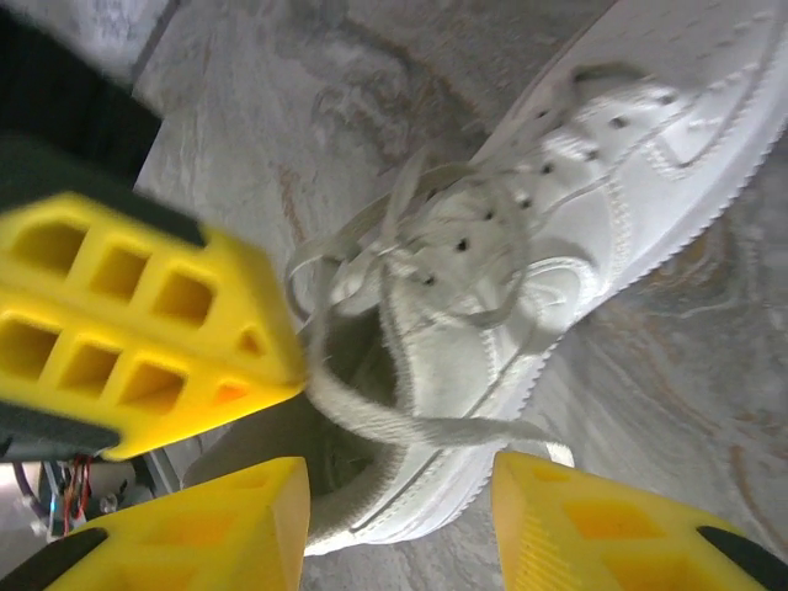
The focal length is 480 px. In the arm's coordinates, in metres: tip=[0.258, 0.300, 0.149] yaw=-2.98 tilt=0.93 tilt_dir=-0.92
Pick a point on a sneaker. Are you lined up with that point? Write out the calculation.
Sneaker: at (644, 128)
Going straight down, the gripper lands at: (574, 468)
Gap right in the picture ≈ 0.053 m
Gap up in the picture ≈ 0.098 m
Picture right, in the arm's axes = (cos(yaw), sin(yaw)) = (cos(-2.98), sin(-2.98)) = (-0.987, -0.161)
Picture up, in the arm's axes = (-sin(yaw), cos(yaw)) = (0.161, -0.987)
Move = gap right * picture right + gap up * picture up = 0.053 * (-0.987, -0.161) + 0.098 * (0.161, -0.987) = (-0.037, -0.105) m
New position = tip + move = (0.258, 0.300) + (-0.037, -0.105) = (0.221, 0.195) m
Distance to move = sqrt((-0.037)^2 + (-0.105)^2) = 0.111 m
Lined up (within 0.02 m)? 0.111 >= 0.02, so no
